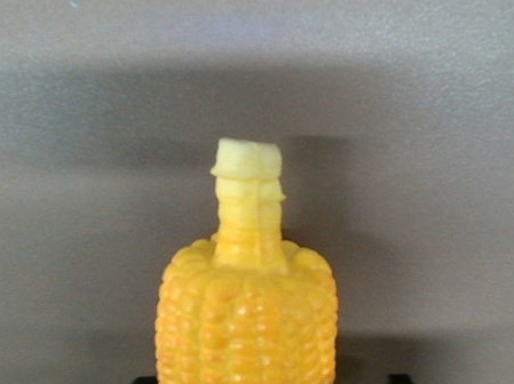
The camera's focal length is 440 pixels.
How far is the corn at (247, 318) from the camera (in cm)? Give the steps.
True span ≈ 4.9 cm
Endpoints: (156, 318), (338, 318)
Span in the image = 338 - 156 = 182 px
Distance = focal length * true span / span in the image = 440 * 4.9 / 182 = 11.8 cm
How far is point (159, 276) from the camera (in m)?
0.153
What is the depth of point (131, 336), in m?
0.161
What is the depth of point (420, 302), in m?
0.150
